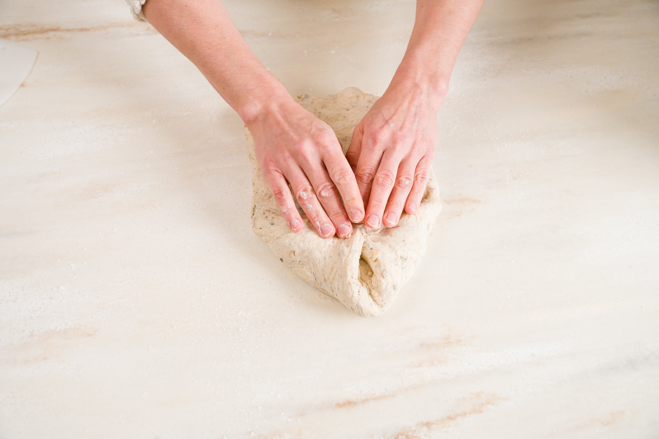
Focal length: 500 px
Query: Give the depth of the spot at pixel (493, 91) relative to the camera.
Options: 45.0 centimeters | 75.5 centimeters
Result: 75.5 centimeters
Query: does the camera sit more than 78 centimeters from the bread dough @ (358, 253)
Options: Yes | No
Result: No
Query: What distance is the spot at pixel (452, 255) from the camera at?
Options: 133.9 centimeters | 286.7 centimeters | 62.5 centimeters
Result: 62.5 centimeters
Query: Say the depth of the spot at pixel (543, 235).
Options: 11.1 centimeters | 64.2 centimeters | 19.9 centimeters | 35.7 centimeters
Result: 64.2 centimeters
